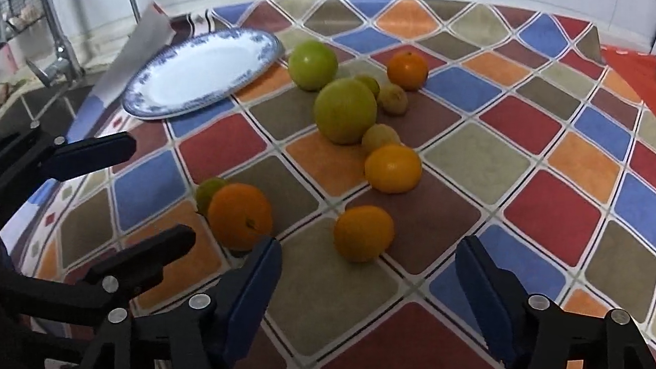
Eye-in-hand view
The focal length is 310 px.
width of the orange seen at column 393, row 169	0.04m
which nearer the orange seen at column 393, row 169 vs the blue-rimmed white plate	The orange
